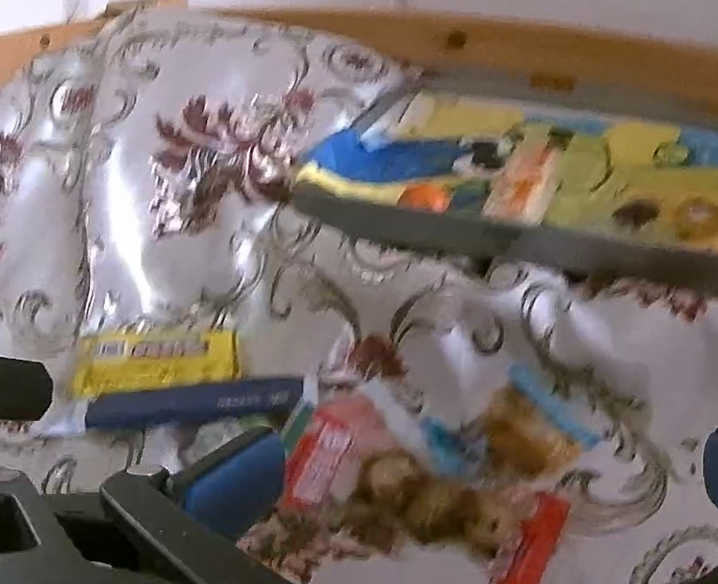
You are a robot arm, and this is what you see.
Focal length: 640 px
[INFO] range to the yellow packet at (x=158, y=360): 15.6 inches.
[INFO] farther-by the wooden rail at (x=574, y=40) vs the long dark blue bar at (x=197, y=401): 9.5 inches.
[INFO] the grey tray at (x=661, y=269) / the yellow packet at (x=158, y=360) distance: 12.6 inches.
[INFO] Euclidean distance the point at (x=321, y=120) to the long dark blue bar at (x=197, y=401): 11.4 inches.
